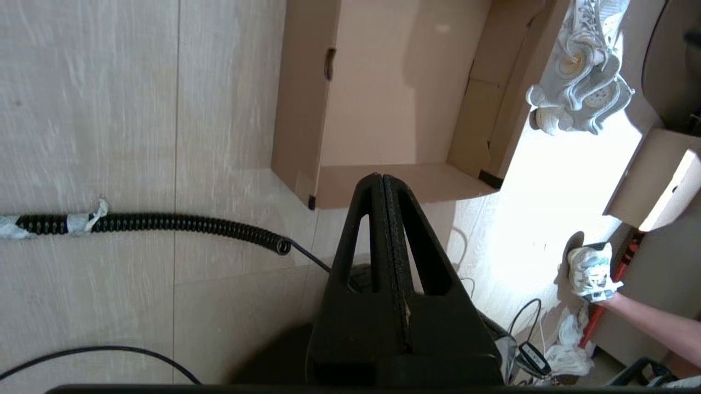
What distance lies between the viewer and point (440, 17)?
1.672 ft

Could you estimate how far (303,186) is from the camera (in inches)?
15.78

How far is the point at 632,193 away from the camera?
109.7 centimetres

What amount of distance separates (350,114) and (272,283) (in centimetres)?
29.3

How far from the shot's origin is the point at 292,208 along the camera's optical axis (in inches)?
20.90

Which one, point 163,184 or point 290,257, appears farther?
point 290,257

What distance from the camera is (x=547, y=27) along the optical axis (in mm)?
470

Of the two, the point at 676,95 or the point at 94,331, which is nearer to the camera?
the point at 94,331

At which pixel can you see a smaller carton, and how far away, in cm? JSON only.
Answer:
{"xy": [651, 180], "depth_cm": 105.4}

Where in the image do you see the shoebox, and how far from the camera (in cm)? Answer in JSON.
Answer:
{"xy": [383, 81], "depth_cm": 50.8}

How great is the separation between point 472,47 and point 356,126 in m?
0.232

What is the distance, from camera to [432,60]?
1.752 feet

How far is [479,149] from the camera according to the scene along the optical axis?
57.8cm

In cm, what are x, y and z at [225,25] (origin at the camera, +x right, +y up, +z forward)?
(-13.2, 19.1, 38.3)

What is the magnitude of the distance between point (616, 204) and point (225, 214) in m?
1.222

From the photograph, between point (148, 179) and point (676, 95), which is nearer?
point (148, 179)

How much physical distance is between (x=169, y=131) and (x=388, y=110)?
11.77 inches

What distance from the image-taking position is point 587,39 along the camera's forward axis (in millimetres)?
537

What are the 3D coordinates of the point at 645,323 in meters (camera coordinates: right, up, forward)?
(0.905, -0.370, 1.073)

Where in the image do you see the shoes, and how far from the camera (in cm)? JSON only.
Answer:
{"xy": [580, 81], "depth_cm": 57.4}
